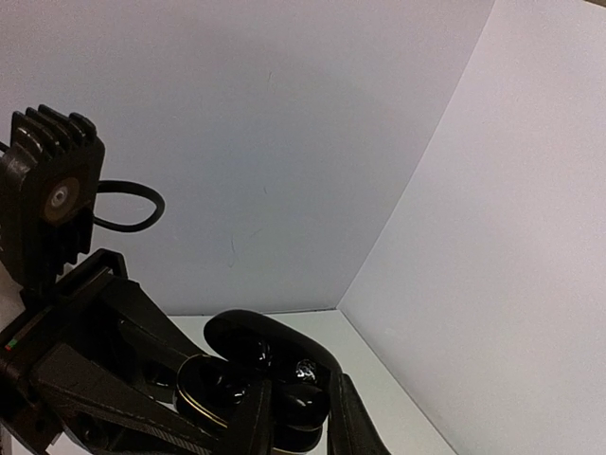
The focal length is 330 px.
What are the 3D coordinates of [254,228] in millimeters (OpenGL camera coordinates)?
(-73, -1, -562)

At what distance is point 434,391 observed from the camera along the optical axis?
581 millimetres

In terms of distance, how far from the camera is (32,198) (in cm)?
6.6

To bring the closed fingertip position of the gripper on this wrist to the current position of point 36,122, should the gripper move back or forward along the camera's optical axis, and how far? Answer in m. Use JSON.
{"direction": "back", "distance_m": 0.028}

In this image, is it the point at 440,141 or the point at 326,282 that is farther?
the point at 326,282

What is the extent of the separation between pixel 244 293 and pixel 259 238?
0.13 m

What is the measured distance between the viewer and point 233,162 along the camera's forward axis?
18.67 inches

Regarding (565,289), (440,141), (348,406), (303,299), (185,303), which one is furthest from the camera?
(303,299)

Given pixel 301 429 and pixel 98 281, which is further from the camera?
pixel 98 281

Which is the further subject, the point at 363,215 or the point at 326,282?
the point at 326,282

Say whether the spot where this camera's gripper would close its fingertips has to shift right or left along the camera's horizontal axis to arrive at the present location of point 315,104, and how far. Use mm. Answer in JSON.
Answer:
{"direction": "right", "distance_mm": 31}

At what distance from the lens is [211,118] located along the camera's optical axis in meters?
0.42

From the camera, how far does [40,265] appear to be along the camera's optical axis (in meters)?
0.08

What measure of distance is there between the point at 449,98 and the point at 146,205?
2.070 ft

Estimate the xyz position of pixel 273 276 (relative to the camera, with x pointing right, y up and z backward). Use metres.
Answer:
(-0.046, -0.097, -0.649)

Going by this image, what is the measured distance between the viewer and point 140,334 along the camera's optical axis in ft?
0.37

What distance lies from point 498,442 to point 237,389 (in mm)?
641

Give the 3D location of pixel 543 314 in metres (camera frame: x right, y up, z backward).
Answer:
(0.425, -0.147, -0.433)

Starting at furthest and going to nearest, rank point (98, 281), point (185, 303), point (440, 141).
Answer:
point (440, 141) > point (185, 303) > point (98, 281)

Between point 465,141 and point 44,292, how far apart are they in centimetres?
69.1

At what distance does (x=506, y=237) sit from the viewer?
1.670 feet

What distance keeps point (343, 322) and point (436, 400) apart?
0.29 meters

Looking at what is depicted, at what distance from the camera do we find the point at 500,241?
20.41 inches

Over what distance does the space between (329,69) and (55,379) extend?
1.636ft

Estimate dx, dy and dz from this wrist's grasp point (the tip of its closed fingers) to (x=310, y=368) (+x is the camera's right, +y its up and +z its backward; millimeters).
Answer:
(5, 4, -12)

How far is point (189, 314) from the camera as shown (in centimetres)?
59.3

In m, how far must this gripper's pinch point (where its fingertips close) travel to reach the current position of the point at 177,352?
0.05
